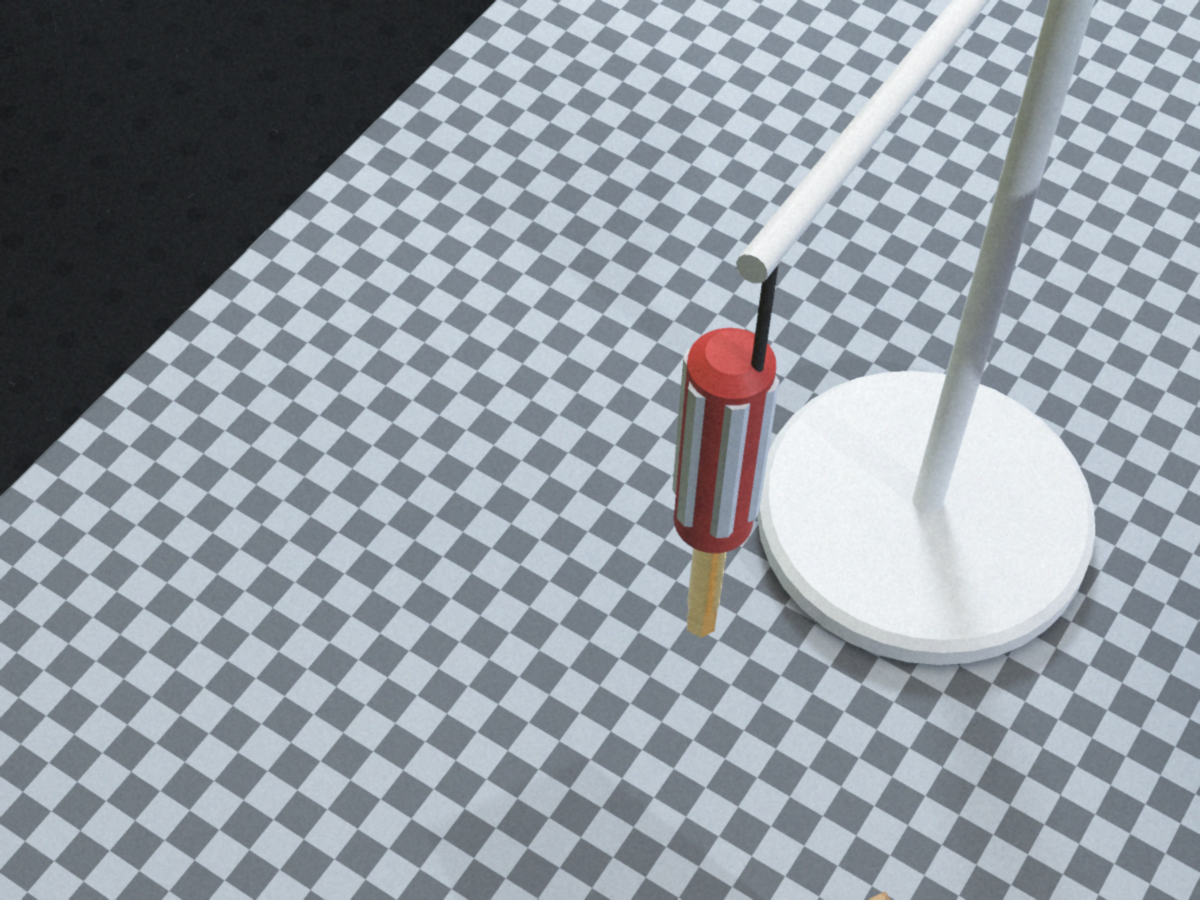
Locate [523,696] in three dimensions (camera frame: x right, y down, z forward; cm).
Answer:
(-2.4, 7.8, 60.1)

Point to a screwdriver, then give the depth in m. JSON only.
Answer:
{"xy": [720, 458], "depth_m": 0.341}

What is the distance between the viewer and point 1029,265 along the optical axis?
2.317 feet

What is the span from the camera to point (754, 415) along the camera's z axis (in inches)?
13.11

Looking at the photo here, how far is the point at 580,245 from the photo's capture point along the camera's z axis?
27.89 inches

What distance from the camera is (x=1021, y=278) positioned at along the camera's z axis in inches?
27.66

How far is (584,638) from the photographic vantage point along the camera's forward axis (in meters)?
0.613

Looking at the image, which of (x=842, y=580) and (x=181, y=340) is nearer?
(x=842, y=580)

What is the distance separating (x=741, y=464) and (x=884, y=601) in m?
0.274

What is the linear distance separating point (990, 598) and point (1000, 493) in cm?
4.1

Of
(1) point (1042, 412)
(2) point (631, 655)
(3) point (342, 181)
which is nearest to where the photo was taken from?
(2) point (631, 655)

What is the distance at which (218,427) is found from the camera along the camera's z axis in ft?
2.161

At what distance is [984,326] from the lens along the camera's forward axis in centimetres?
54.5

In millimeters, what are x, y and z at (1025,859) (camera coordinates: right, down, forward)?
(128, 124, 572)

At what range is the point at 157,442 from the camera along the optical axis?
655 mm

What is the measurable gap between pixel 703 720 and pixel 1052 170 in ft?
0.906

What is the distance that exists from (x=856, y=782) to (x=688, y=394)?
28.5 cm

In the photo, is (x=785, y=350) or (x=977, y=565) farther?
(x=785, y=350)
